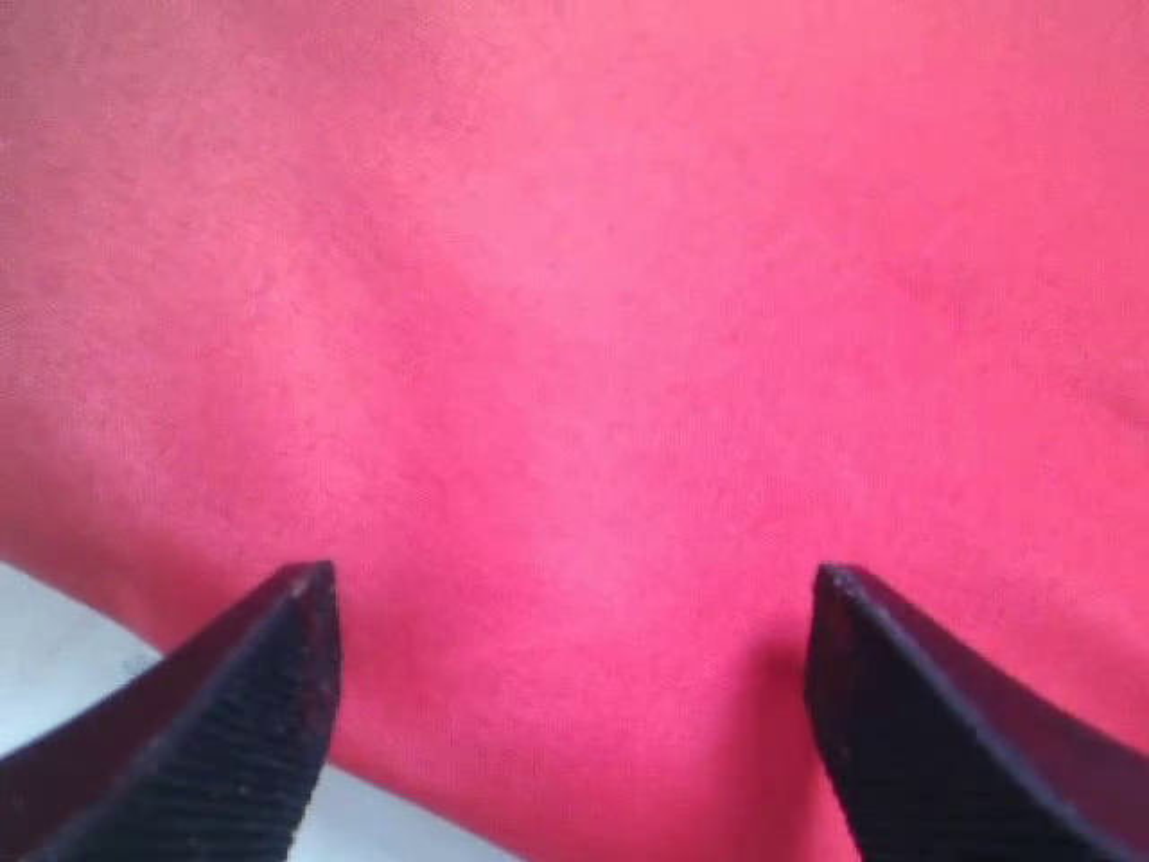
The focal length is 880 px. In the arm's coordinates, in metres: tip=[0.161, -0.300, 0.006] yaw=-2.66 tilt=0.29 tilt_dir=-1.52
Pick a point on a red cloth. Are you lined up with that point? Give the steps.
Red cloth: at (568, 318)
Where the gripper would land: (575, 606)
Error right in the image ≈ 0.000 m
Error up in the image ≈ 0.042 m
Image right, in the arm's axes = (cos(yaw), sin(yaw)) = (cos(-2.66), sin(-2.66)) = (-0.886, -0.463)
Image up, in the arm's axes = (-sin(yaw), cos(yaw)) = (0.463, -0.886)
Move = error right * image right + error up * image up = 0.000 * (-0.886, -0.463) + 0.042 * (0.463, -0.886) = (0.019, -0.037) m
New position = tip + move = (0.161, -0.300) + (0.019, -0.037) = (0.180, -0.337) m
Distance to move = sqrt(0.019^2 + (-0.037)^2) = 0.042 m
Lined up (within 0.02 m)? 0.042 >= 0.02, so no
